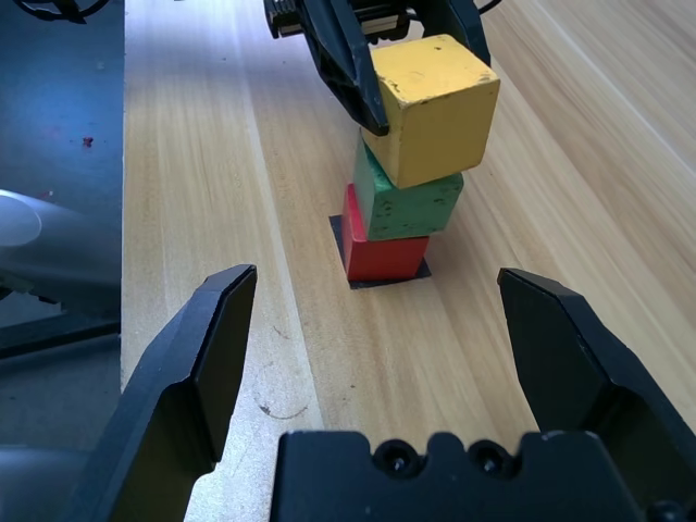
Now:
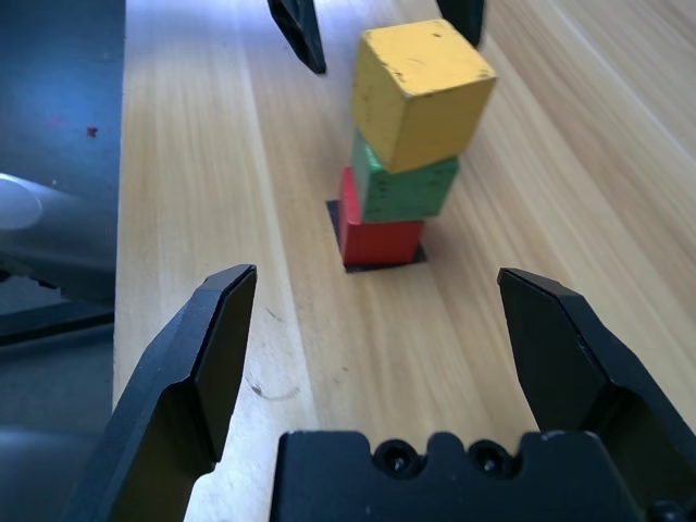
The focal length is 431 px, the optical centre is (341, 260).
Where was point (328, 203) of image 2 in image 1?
[332, 219]
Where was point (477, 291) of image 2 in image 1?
[482, 305]
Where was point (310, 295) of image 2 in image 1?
[316, 312]
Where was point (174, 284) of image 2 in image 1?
[180, 303]
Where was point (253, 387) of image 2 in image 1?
[262, 406]
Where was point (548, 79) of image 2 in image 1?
[545, 90]
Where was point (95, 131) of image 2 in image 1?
[91, 141]
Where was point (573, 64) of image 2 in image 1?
[569, 75]
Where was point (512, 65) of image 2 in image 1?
[510, 77]
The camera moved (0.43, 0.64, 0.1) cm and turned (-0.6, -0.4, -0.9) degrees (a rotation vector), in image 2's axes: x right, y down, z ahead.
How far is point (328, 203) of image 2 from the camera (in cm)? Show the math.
Same point in image 1: (332, 219)
Lens distortion: small
Corrected for the turn = (332, 219) rotated by (0.6, 0.4, 0.9) degrees = (336, 214)
Disparity in y = 214 - 203 = 11 px
Pixels from centre = 214 - 260 = -46 px
Depth = (focal length × move down - pixels from centre × move ahead) / disparity = (431 × 0.64 - (-46) × 0.1) / 11 = (275.84 - (-4.6)) / 11 = 280.44 / 11 = 25.5 cm
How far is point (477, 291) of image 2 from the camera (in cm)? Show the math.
Same point in image 1: (482, 305)
Lens distortion: small
Corrected for the turn = (482, 305) rotated by (0.6, 0.4, 0.9) degrees = (484, 303)
Disparity in y = 303 - 291 = 12 px
Pixels from centre = 303 - 260 = 43 px
Depth = (focal length × move down - pixels from centre × move ahead) / disparity = (431 × 0.64 - 43 × 0.1) / 12 = (275.84 - 4.3) / 12 = 271.54 / 12 = 22.6 cm
